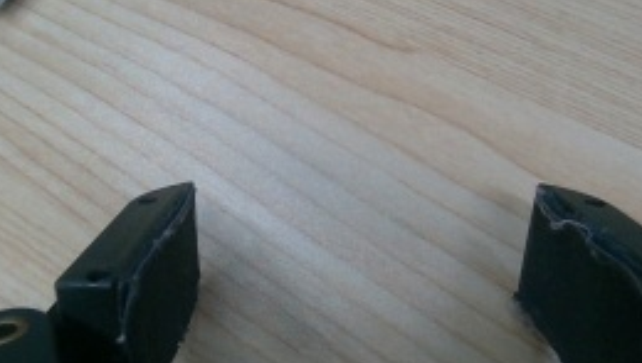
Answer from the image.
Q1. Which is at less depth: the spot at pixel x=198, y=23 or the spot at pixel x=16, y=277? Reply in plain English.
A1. For the spot at pixel x=198, y=23 versus the spot at pixel x=16, y=277, closer to the camera is the spot at pixel x=16, y=277.

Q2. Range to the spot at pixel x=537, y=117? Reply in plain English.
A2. The camera sees the spot at pixel x=537, y=117 at a depth of 12.9 centimetres.

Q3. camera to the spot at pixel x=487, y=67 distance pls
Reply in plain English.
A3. The camera's distance to the spot at pixel x=487, y=67 comes out to 13.7 centimetres.

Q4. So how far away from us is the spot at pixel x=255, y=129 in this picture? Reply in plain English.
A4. The range from the camera to the spot at pixel x=255, y=129 is 12.6 centimetres.

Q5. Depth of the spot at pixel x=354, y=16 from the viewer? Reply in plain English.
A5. The camera sees the spot at pixel x=354, y=16 at a depth of 14.5 centimetres.

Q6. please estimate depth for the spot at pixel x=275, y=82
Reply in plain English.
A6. Looking through the camera, the spot at pixel x=275, y=82 is about 13.3 centimetres away.

